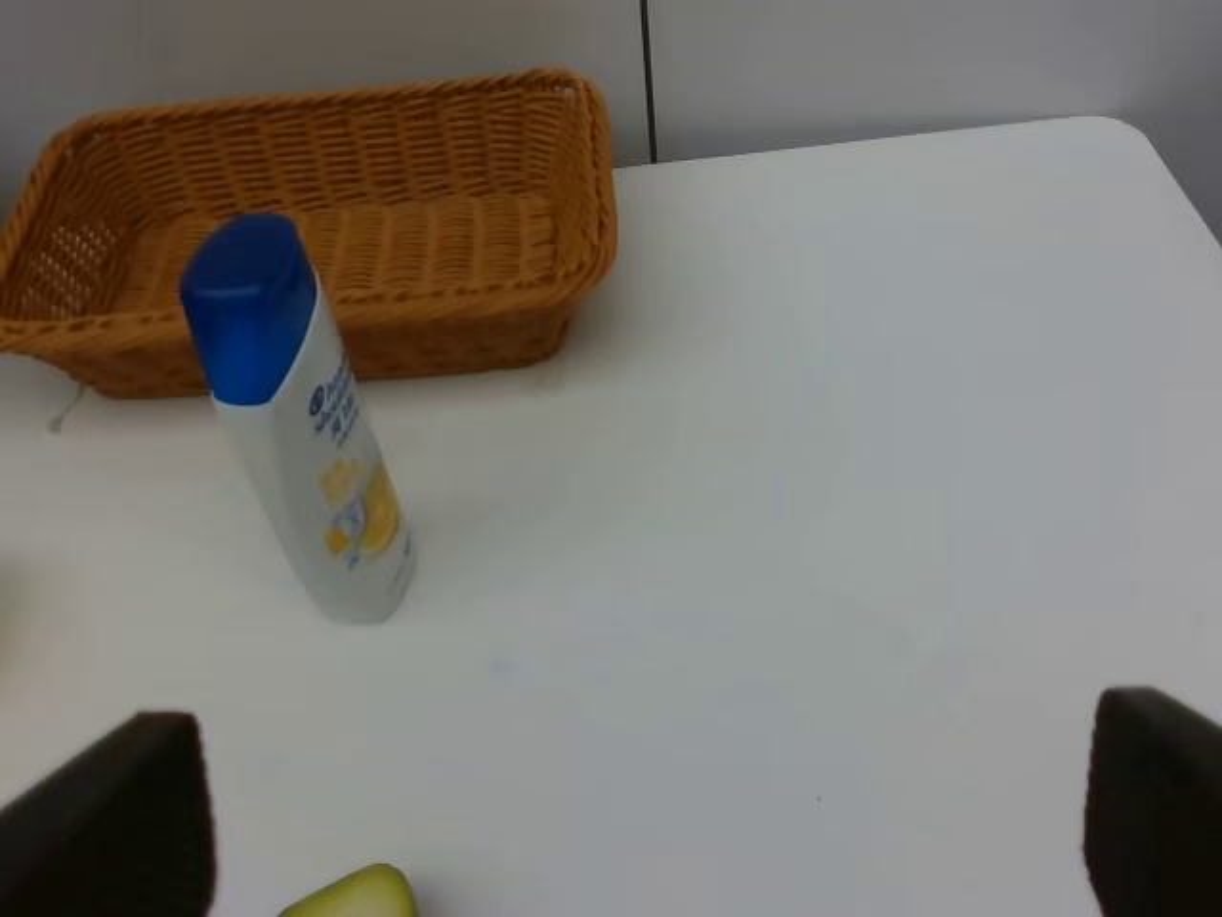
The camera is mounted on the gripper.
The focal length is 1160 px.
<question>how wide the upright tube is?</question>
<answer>approximately 1.9 inches</answer>
